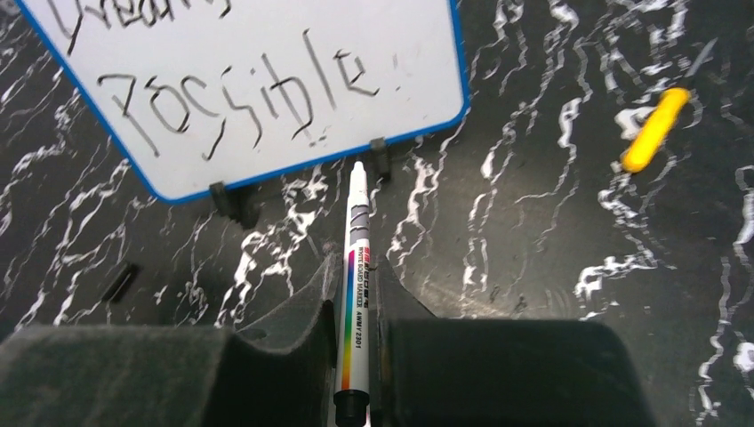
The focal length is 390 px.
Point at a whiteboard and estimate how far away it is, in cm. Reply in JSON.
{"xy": [239, 91], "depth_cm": 30.8}
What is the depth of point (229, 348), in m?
0.03
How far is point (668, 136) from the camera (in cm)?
32.4
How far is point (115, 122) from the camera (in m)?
0.32
